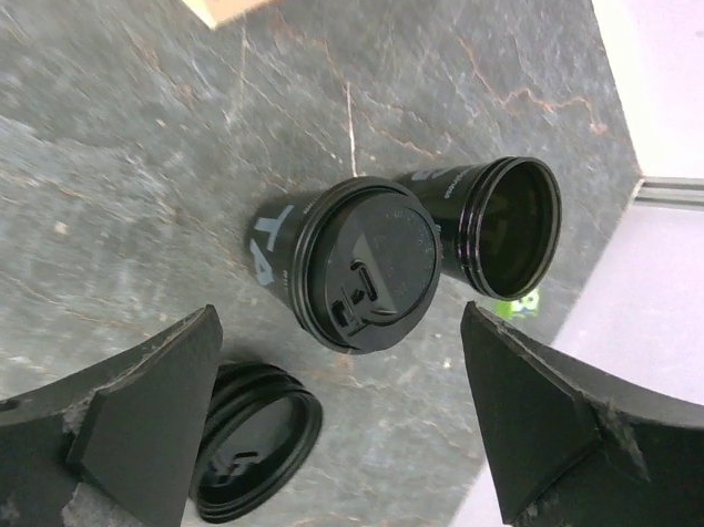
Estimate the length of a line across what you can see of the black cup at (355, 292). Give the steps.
True size ≈ 8.1 cm
Opposite edges: (328, 189), (371, 351)
Size in the image = sqrt((371 - 328)^2 + (351 - 189)^2) = 168 px
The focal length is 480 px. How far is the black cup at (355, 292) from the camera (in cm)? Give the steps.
Depth = focal length * true size / size in the image = 480 * 8.1 / 168 = 23.1 cm
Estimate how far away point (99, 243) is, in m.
0.250
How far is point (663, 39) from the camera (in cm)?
48.8
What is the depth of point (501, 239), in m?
0.340
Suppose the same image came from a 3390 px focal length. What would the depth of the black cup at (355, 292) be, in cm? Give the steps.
Depth = focal length * true size / size in the image = 3390 * 8.1 / 168 = 163.4 cm
